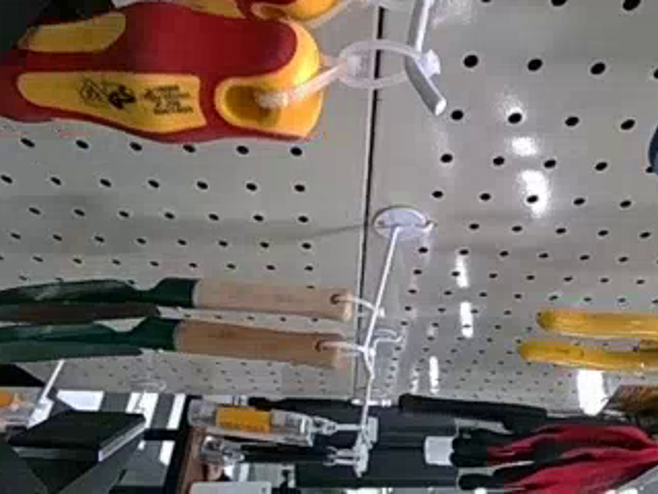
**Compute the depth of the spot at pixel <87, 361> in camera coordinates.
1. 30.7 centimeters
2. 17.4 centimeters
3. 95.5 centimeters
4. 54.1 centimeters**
4

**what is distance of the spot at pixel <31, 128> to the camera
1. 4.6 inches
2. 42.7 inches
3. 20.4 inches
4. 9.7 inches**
4

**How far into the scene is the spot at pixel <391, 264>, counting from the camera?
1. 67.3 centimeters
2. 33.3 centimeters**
2

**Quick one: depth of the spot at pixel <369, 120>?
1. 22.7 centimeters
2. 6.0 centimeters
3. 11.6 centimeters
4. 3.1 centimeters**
1

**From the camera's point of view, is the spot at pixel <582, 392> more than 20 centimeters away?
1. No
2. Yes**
2

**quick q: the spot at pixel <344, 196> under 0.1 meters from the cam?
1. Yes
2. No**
2

